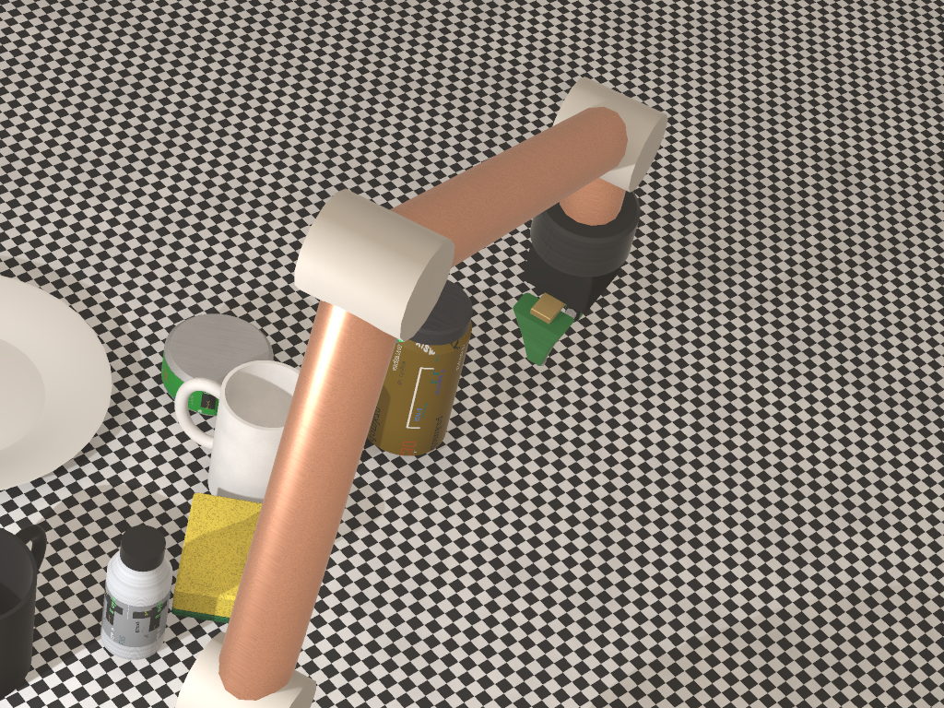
Checking: how far is the can at 209,354 from my camera right now, in m? Digits only.
Answer:
1.74
Which is more close to camera, the surface at 809,78 or the mug at 237,438?
Answer:
mug at 237,438
Checking: how far is the surface at 1,119 from my camera right now, in m? Digits only.
Answer:
1.94
